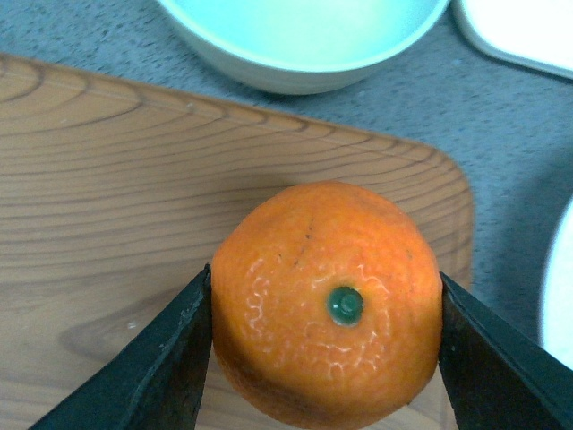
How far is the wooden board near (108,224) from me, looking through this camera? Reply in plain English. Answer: About 0.153 m.
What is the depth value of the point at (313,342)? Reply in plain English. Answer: Depth: 0.078 m.
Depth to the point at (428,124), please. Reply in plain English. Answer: It's roughly 0.197 m from the lens.
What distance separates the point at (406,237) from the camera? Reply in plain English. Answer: About 0.089 m from the camera.
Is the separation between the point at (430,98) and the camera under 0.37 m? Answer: yes
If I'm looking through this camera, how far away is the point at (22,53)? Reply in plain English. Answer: It's 0.172 m away.
